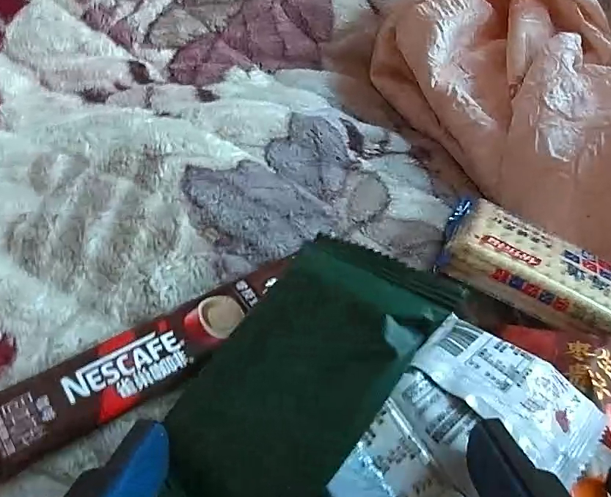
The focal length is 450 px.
Query: is the spot at pixel (28, 238) behind the spot at pixel (339, 456) depth-wise
(yes/no)
Result: yes
Query: Let me know the depth of the spot at pixel (139, 207). In centimeters, please.
Result: 16.6
Query: Say which is nearer to the lens: the spot at pixel (222, 167) or the spot at pixel (552, 4).
Result: spot at pixel (222, 167)
Query: i need the depth for the spot at pixel (502, 156)
In centimeters, please.
Result: 23.3
